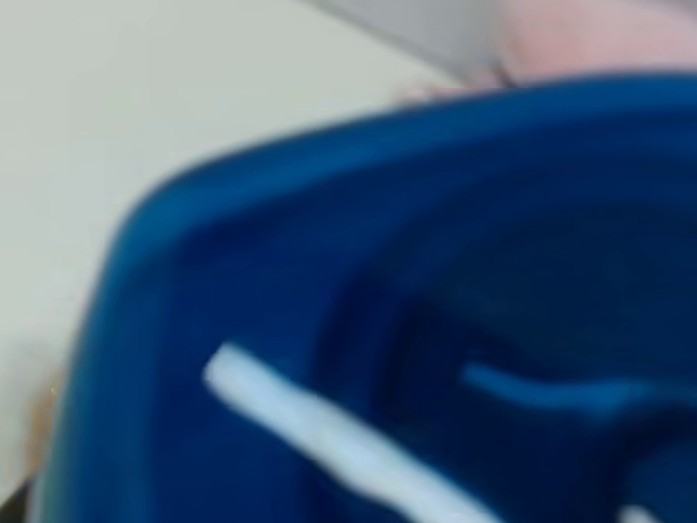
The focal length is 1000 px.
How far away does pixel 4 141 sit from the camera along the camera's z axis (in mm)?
373

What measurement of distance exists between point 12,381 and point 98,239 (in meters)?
0.063

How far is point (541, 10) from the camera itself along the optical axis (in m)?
0.362

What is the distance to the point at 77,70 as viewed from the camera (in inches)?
15.93

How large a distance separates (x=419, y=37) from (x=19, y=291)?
0.190 m

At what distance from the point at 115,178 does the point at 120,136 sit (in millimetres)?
23

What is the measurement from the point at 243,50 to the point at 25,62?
0.290 ft

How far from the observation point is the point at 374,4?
0.414 metres

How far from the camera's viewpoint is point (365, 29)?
16.84 inches

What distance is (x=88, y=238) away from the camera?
1.136 feet

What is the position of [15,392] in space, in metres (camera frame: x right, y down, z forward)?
(-0.101, 0.040, 0.302)

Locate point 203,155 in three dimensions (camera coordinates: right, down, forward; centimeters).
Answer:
(-5.5, -4.0, 37.9)

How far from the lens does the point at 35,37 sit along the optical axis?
1.361ft

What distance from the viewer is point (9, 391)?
0.991 feet

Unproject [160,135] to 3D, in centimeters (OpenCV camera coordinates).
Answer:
(-7.3, -4.9, 38.4)

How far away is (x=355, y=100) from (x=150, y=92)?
83 millimetres

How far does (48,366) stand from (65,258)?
0.045 metres

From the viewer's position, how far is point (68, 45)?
0.414 metres

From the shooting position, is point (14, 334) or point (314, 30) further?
point (314, 30)

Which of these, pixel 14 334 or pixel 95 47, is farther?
pixel 95 47
